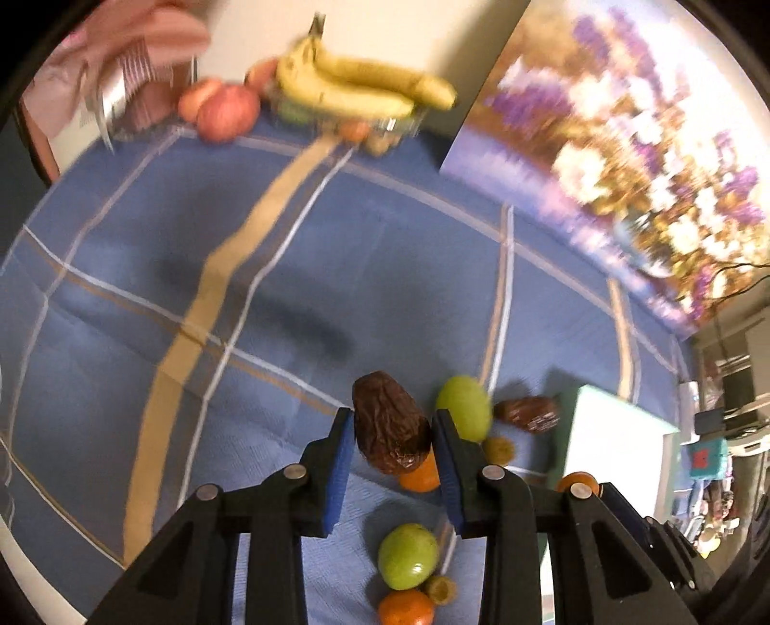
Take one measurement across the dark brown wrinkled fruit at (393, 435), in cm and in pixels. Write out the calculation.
True span ≈ 4.5 cm
Edges: (358, 378), (415, 469)
Span in pixels = √((415 − 358)² + (469 − 378)²) = 107 px
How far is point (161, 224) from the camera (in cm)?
19.3
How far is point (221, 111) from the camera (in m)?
0.20
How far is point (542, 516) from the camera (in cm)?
6.0
